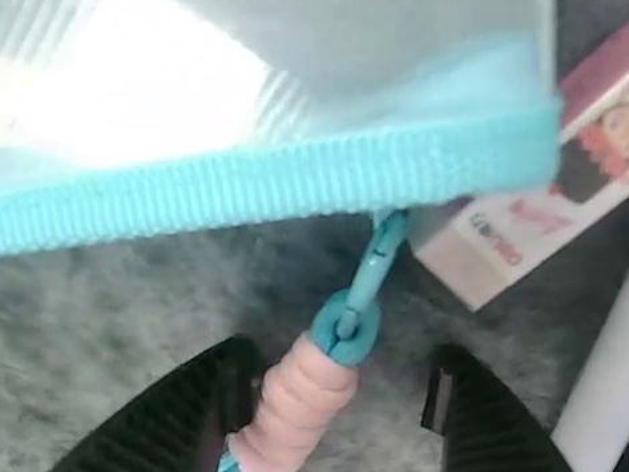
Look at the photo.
Estimate how far the spot at pixel [463, 48] lies from the spot at pixel [563, 25] in the physical scene. (in centimetres) Answer: The direct distance between the spot at pixel [563, 25] and the spot at pixel [463, 48] works out to 1.7 centimetres.
Which lies at a shorter distance from the camera: the spot at pixel [354, 447] or the spot at pixel [463, 48]? Answer: Depth-wise, of the spot at pixel [354, 447] and the spot at pixel [463, 48], the nearer is the spot at pixel [463, 48].
In the actual world, the spot at pixel [411, 400] is how far from the pink eraser box located at [581, 144]? (in centimetres) Answer: Going straight from the spot at pixel [411, 400] to the pink eraser box located at [581, 144] covers 6.7 centimetres.
What's the range from the camera to the pink eraser box located at [581, 144]? (in centimetres) Answer: In camera coordinates, the pink eraser box located at [581, 144] has a depth of 9.7 centimetres.
How far is the spot at pixel [545, 17] from where the picture was taken? (in centimetres) Answer: The z-distance from the camera to the spot at pixel [545, 17] is 10.1 centimetres.
The spot at pixel [411, 400] nearer to the lens than the spot at pixel [563, 25]? Answer: no
Measure how far the spot at pixel [543, 213] and the spot at pixel [354, 447] are from each other. (in centimetres) Answer: A string stretched from the spot at pixel [543, 213] to the spot at pixel [354, 447] would measure 7.1 centimetres.
how far is the spot at pixel [327, 69] from the spot at pixel [545, 17] in real life
(in centimetres) Answer: Measured point to point, the spot at pixel [545, 17] and the spot at pixel [327, 69] are 3.6 centimetres apart.
